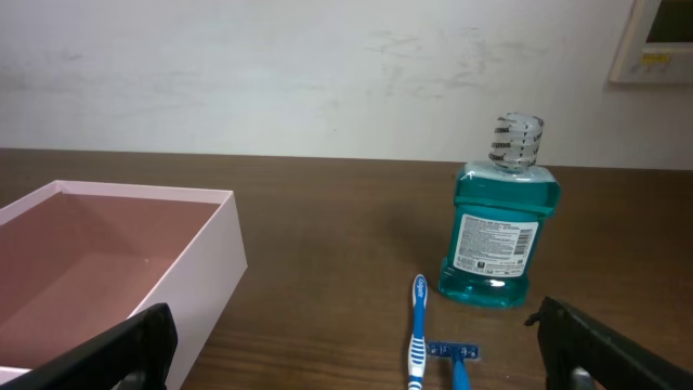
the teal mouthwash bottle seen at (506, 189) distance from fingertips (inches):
8.2
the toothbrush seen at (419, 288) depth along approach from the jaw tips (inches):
7.5
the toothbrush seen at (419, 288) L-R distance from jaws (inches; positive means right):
+2.8
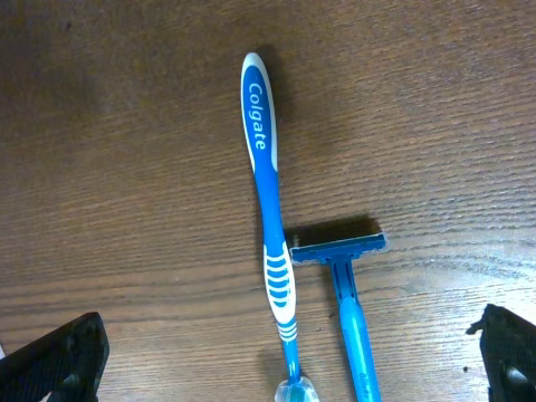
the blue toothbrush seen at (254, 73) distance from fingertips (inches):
3.9
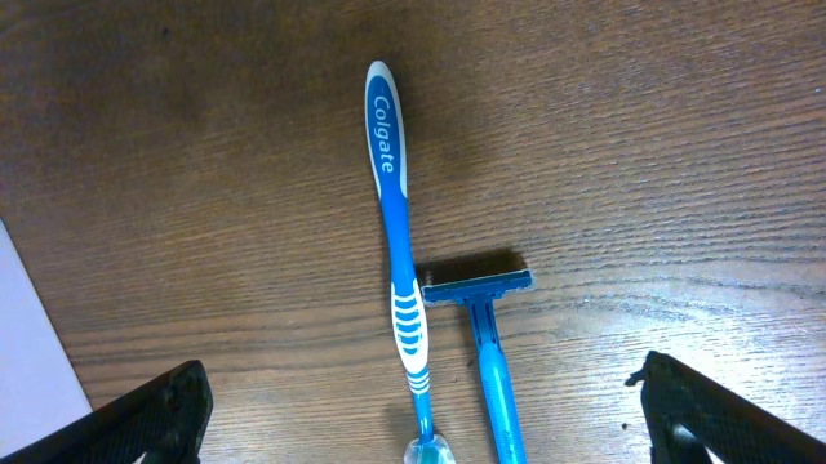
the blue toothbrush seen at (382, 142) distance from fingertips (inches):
3.3
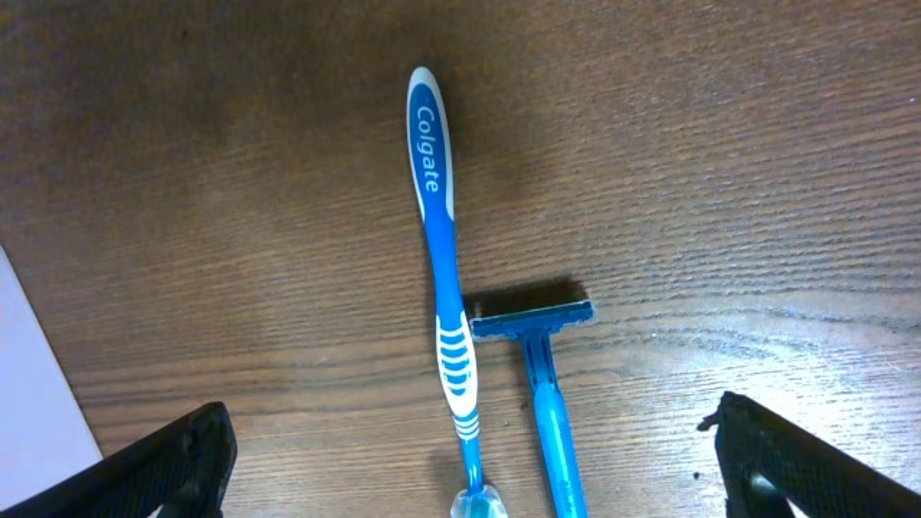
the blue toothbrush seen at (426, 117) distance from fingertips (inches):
3.7
